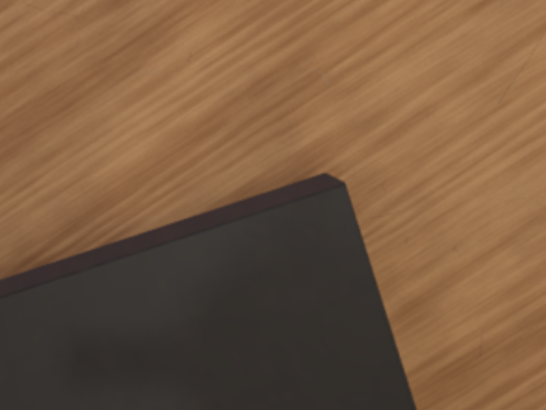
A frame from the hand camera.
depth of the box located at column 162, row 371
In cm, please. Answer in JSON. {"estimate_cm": 20.2}
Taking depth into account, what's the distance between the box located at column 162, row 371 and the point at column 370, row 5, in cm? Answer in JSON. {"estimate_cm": 15.7}
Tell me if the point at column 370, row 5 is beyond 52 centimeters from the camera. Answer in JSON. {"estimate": false}
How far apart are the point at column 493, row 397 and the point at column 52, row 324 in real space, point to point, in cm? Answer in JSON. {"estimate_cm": 18.1}
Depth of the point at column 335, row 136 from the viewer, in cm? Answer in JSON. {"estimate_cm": 23.9}
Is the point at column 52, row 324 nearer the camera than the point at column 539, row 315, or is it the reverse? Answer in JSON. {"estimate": "point at column 52, row 324"}
